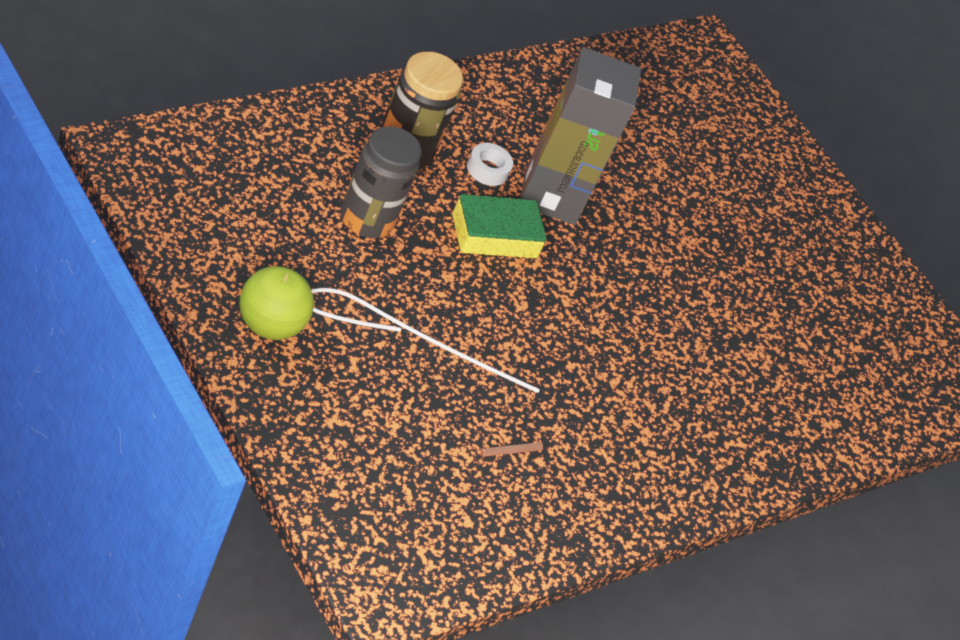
the point at (415, 25) or the point at (529, 219) nearer to camera
A) the point at (529, 219)
B) the point at (415, 25)
Answer:
A
How far away from the viewer does the box seen at (580, 134) sit?
A) 12 feet
B) 18 feet
C) 8 feet
Answer:
C
Guess how far the point at (648, 79) is from the lens.
A) 41 feet
B) 24 feet
C) 9 feet
D) 15 feet
Answer:
C
